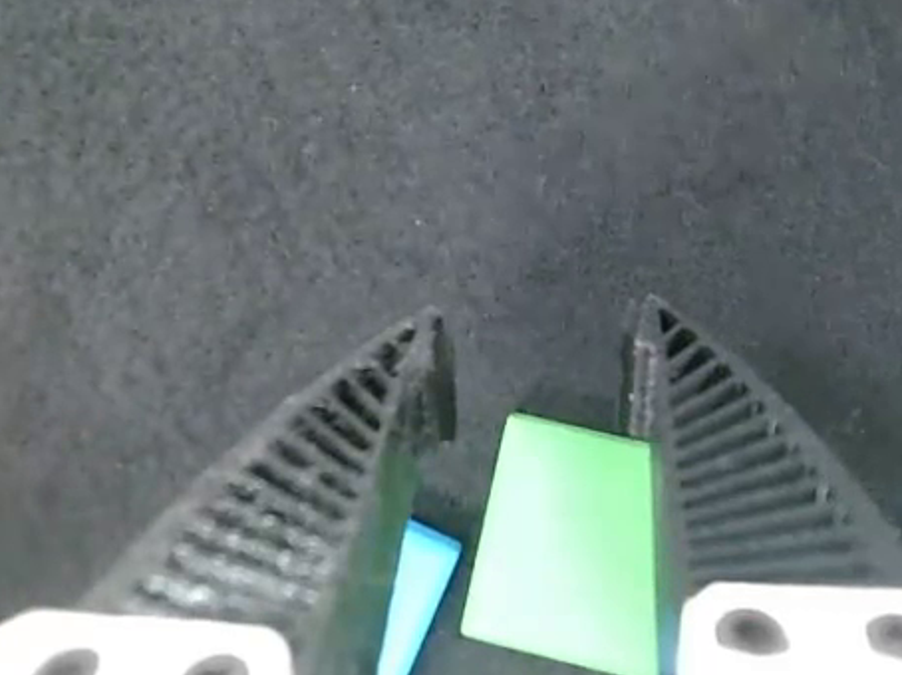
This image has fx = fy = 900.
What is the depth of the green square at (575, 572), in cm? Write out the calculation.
True span: about 3.5 cm
Edges: (555, 660), (607, 436)
Span in the image = sqrt((607 - 555)^2 + (660 - 436)^2) = 230 px
Depth = focal length * true span / span in the image = 900 * 3.5 / 230 = 13.7 cm
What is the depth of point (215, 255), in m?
0.163
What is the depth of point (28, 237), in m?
0.166
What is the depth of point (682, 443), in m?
0.102
